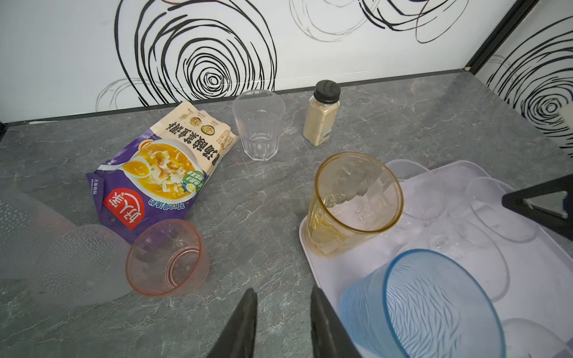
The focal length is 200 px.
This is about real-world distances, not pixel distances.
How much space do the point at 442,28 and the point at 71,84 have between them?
2.768 feet

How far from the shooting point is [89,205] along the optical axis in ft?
1.023

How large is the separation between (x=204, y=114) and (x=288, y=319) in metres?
0.345

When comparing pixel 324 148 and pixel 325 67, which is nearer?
pixel 324 148

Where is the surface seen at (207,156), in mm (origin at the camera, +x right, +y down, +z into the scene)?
(-132, -41, 341)

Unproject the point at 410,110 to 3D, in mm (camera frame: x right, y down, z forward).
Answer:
(299, -159, 477)

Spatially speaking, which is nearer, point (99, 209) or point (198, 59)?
point (99, 209)

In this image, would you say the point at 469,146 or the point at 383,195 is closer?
the point at 383,195

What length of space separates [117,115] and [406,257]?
0.537 m

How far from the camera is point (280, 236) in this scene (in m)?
0.306

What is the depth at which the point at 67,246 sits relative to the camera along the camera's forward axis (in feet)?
0.717

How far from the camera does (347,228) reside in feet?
0.550

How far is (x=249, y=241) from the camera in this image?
11.78 inches

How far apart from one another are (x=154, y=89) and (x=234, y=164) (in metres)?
0.263

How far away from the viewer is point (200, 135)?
0.352m

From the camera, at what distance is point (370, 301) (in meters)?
0.163

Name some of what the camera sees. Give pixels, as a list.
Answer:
- pink glass (167, 257)
- frosted glass (47, 248)

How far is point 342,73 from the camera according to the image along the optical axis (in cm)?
52.9
